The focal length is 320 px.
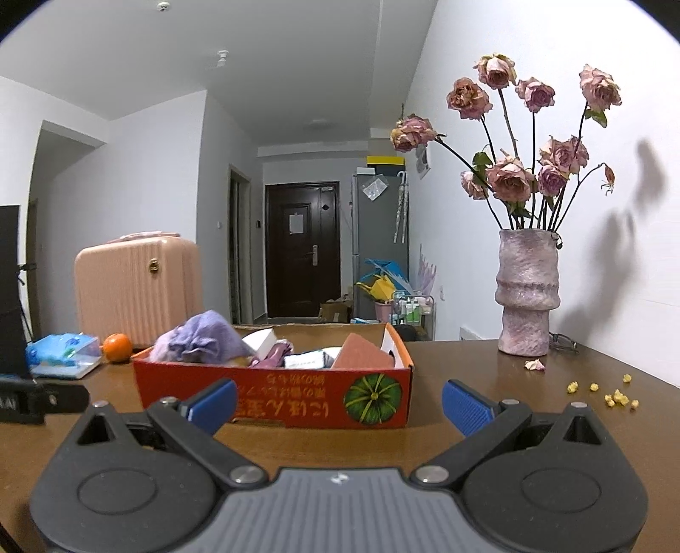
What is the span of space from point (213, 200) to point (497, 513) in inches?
134.84

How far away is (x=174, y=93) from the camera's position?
2343 mm

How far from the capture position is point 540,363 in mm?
449

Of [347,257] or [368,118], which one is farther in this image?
[347,257]

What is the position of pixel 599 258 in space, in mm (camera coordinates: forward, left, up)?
(516, -567, 106)

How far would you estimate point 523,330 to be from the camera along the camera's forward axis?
1.722ft

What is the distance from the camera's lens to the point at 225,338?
37.8 cm

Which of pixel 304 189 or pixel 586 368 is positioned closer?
pixel 586 368

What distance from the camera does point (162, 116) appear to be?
245.8 cm

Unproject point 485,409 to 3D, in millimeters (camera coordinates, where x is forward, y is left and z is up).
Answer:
(96, -49, -35)

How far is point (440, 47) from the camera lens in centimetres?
136.7

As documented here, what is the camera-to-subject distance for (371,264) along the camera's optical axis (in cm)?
300.0

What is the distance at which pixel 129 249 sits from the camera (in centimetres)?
53.3

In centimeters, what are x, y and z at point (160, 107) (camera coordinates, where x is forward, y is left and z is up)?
(244.1, 190.1, 210.2)

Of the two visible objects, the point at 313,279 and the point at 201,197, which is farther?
the point at 313,279

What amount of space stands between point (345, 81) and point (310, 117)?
98.6 cm

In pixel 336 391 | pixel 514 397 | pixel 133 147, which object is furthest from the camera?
pixel 133 147

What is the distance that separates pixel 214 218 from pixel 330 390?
3243 mm

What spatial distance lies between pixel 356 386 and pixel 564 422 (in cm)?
25.0

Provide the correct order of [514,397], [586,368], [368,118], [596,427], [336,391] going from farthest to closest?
[368,118] → [586,368] → [514,397] → [336,391] → [596,427]

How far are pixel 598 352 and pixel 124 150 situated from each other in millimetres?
3933

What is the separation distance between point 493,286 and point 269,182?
14.313ft

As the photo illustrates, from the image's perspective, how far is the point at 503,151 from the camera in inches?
15.21
